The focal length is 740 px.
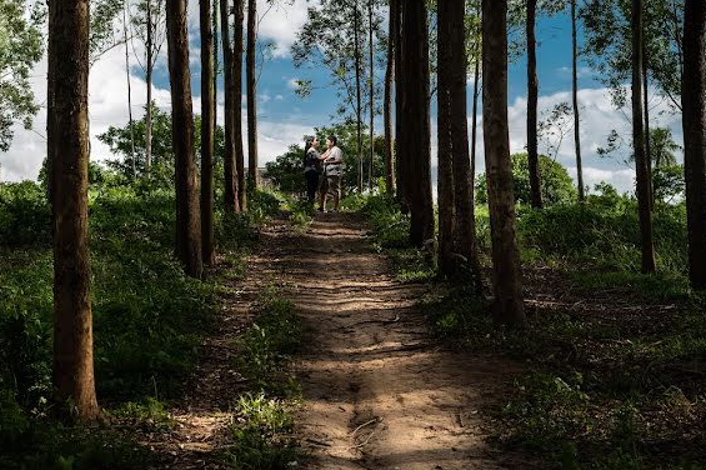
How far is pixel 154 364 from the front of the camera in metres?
8.00

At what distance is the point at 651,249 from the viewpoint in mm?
16143

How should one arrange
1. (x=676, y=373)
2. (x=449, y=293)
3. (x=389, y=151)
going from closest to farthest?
(x=676, y=373)
(x=449, y=293)
(x=389, y=151)

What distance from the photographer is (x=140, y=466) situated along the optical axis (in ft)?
18.8

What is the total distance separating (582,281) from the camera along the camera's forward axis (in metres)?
14.9

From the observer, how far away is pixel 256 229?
20.3 meters

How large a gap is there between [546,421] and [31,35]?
3799 cm

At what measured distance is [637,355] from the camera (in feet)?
29.8

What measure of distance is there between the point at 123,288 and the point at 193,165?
2972 millimetres

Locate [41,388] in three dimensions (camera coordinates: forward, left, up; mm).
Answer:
(6672, 2892, -1421)

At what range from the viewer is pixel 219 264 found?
49.9 feet

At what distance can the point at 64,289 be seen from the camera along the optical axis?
6.52 metres

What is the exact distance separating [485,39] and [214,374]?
563 centimetres

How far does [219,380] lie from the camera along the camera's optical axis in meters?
8.24

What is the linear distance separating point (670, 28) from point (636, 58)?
48.4ft

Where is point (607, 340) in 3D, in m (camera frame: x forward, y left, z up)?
(9.87, -3.32, -1.38)

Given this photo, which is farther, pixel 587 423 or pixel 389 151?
pixel 389 151

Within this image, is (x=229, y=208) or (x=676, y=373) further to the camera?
(x=229, y=208)

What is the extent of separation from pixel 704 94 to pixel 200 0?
32.4 ft

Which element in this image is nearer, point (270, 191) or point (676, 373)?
point (676, 373)

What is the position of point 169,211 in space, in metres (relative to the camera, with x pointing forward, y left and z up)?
(19.49, 4.89, 0.62)

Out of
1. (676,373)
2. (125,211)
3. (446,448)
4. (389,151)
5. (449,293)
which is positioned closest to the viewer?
(446,448)

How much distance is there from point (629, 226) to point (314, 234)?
855cm
